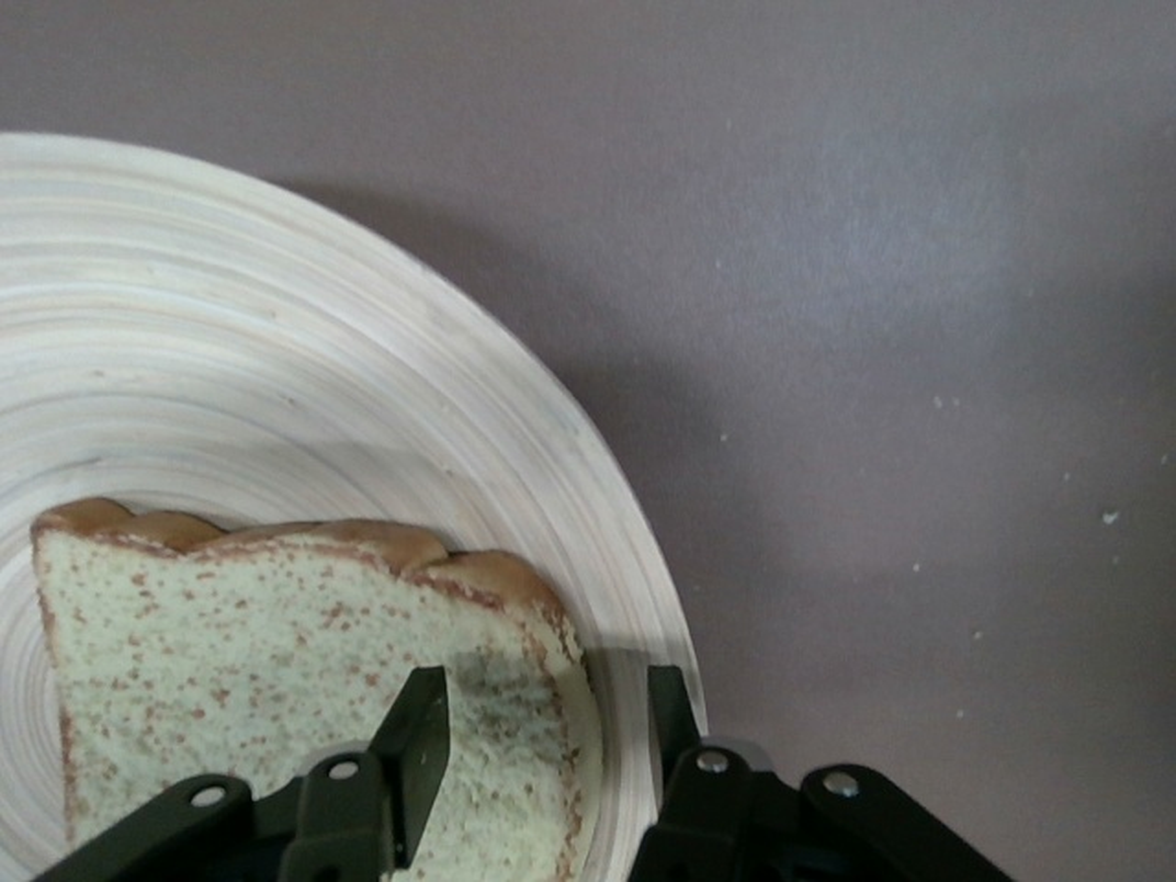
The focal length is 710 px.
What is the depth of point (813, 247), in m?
0.187
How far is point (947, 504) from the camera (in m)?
0.195
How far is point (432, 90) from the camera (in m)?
0.186
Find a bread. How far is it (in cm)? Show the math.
Pixel: (214, 651)
Opposite edges: (55, 673), (596, 715)
Span in pixels = sqrt((596 - 55)^2 + (715 - 673)^2) = 543 px
Actual span ≈ 13.9 cm
Distance from the camera = focal length * actual span / span in pixels = 710 * 13.9 / 543 = 18.2 cm
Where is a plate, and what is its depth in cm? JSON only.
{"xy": [223, 353], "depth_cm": 16.7}
